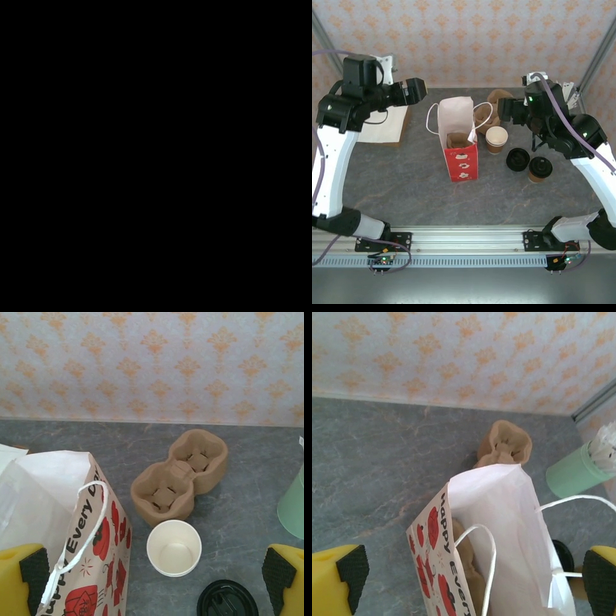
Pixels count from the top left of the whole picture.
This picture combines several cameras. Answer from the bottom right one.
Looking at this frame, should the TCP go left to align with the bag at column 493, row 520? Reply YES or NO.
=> NO.
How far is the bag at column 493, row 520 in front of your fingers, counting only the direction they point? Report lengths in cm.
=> 25.3 centimeters.
